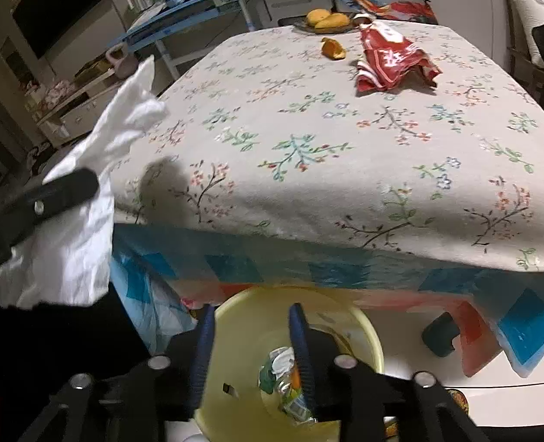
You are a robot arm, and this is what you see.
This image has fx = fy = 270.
Operator: Measured from the camera, is the yellow bin @ (365, 338) farther than the spot at (126, 414)? (yes/no)
Robot: yes
Operator: If I'm looking through this camera, how far away is the spot at (137, 37)?
Robot: 40.2 inches
Operator: Identify the one closer to the camera: the spot at (131, 323) or the spot at (353, 164).
Robot: the spot at (353, 164)
Operator: Checking: how far is the yellow bin @ (365, 338) from the spot at (353, 164)?
Robot: 7.5 inches
